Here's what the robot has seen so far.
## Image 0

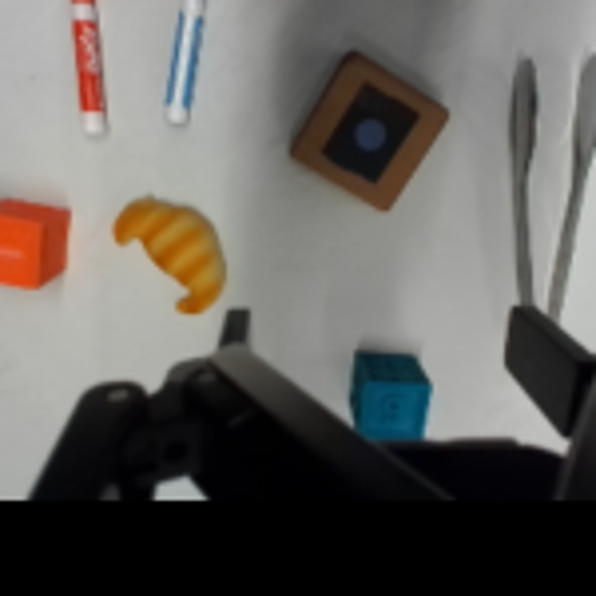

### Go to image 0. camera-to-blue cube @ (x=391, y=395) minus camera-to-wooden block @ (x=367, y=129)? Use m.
0.060

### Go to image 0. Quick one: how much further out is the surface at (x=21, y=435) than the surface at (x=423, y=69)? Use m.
0.100

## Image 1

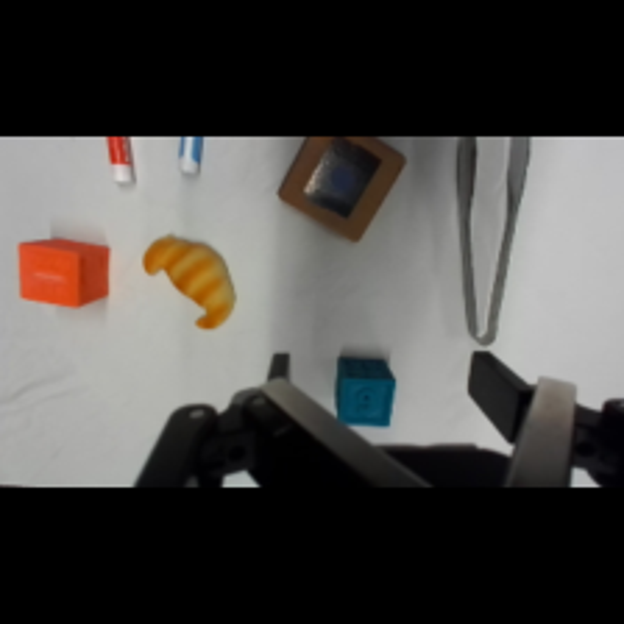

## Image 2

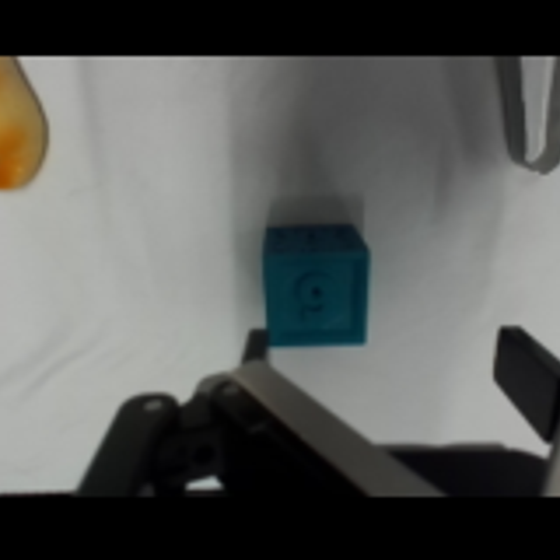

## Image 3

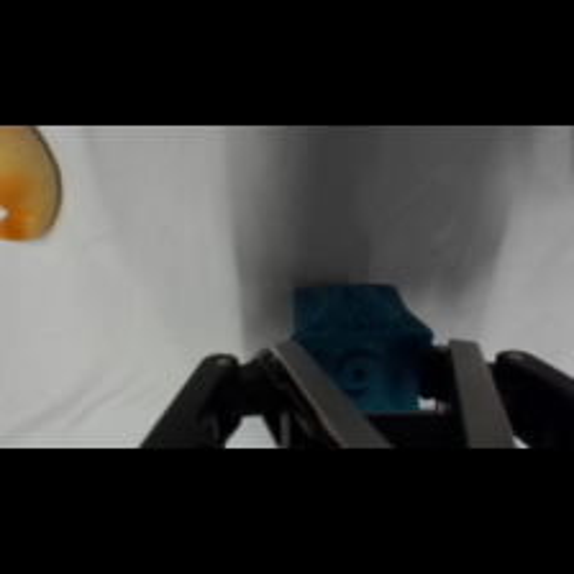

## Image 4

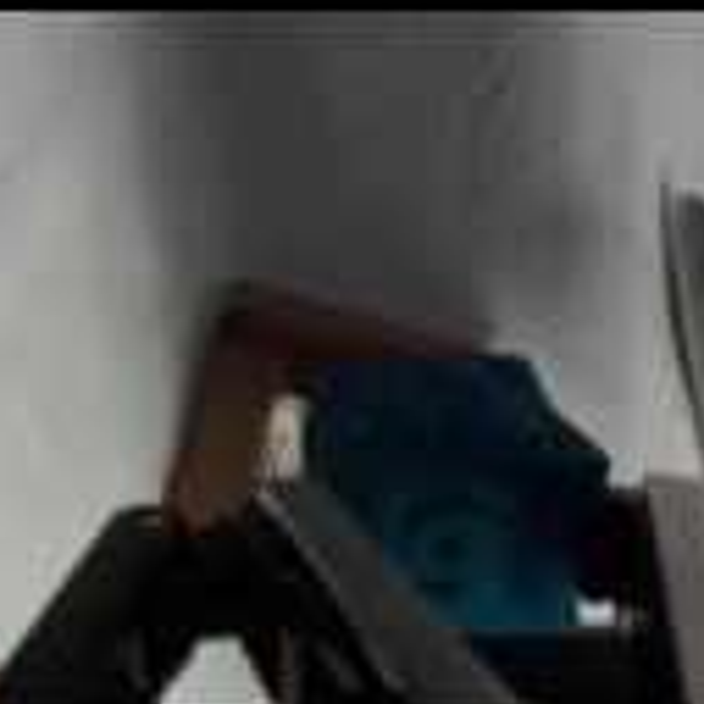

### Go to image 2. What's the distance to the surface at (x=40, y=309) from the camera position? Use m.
0.286

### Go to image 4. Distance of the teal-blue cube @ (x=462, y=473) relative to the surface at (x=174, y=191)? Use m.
0.129

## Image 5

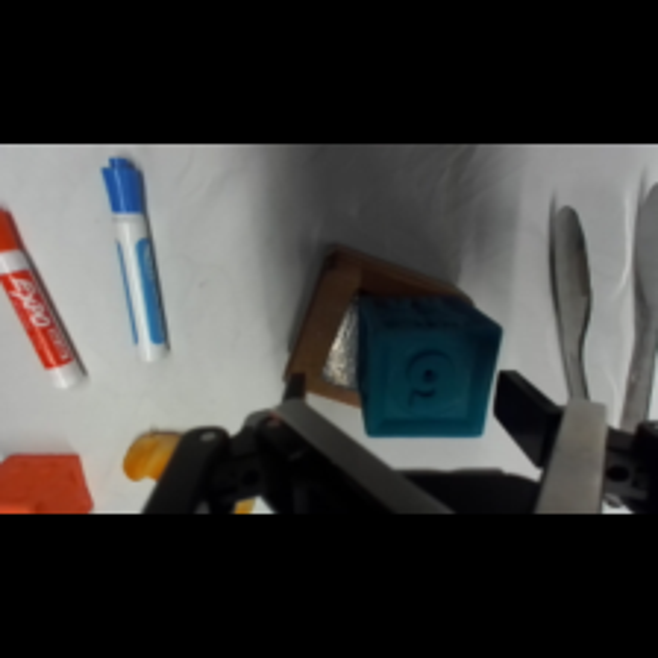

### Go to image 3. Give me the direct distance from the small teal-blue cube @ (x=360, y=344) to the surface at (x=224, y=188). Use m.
0.105

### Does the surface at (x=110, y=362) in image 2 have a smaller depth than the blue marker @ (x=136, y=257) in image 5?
No.

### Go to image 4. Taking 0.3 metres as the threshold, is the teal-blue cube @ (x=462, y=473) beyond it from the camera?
No.

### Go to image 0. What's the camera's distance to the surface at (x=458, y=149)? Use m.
0.394

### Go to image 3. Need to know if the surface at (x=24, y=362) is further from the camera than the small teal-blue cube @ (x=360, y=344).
Yes.

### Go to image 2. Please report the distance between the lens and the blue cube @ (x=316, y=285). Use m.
0.225

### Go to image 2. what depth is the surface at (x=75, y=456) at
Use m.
0.332

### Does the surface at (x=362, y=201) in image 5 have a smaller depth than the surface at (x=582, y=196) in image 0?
Yes.

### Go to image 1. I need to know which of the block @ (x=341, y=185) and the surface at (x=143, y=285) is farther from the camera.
surface at (x=143, y=285)

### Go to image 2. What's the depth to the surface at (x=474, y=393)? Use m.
0.309

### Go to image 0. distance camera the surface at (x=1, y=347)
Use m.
0.440

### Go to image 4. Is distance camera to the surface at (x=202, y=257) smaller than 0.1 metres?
No.

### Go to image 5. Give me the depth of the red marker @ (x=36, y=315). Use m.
0.227

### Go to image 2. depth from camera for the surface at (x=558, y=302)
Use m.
0.281

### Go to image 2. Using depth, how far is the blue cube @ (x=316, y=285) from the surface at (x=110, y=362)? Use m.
0.166

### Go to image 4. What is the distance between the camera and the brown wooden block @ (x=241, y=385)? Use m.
0.176

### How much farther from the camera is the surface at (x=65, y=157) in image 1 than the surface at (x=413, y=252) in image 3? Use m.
0.164

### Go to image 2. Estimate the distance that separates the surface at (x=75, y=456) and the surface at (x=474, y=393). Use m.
0.307

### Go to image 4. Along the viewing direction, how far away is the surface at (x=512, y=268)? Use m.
0.216

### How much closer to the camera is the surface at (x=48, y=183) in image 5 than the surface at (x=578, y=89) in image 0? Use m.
0.170

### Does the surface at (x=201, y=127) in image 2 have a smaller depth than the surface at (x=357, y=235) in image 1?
Yes.

